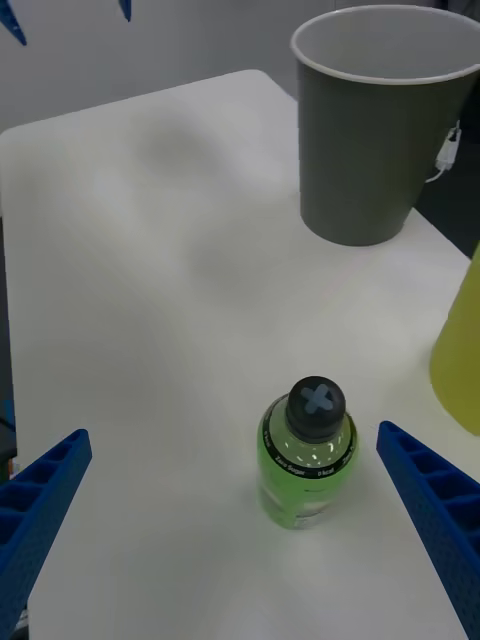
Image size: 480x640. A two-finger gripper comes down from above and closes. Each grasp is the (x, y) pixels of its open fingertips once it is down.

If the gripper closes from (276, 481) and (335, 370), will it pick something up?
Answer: Yes

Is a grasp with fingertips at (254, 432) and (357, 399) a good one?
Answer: Yes

